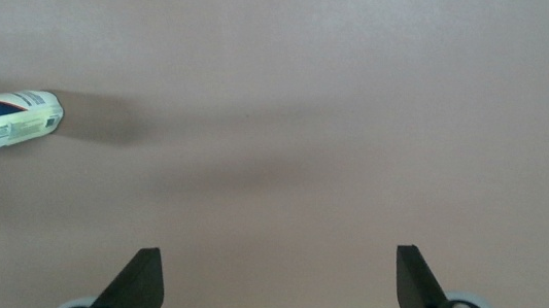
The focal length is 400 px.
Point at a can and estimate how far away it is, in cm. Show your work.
Location: (16, 120)
Opposite edges: (11, 93), (20, 141)
Span in the image = √((20 − 11)² + (141 − 93)²) = 49 px
Physical span ≈ 7.0 cm
Distance = focal length × physical span ÷ span in the image = 400 × 7.0 ÷ 49 = 57.1 cm
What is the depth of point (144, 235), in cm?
67.4
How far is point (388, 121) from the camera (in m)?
0.628
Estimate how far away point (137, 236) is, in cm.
67.4
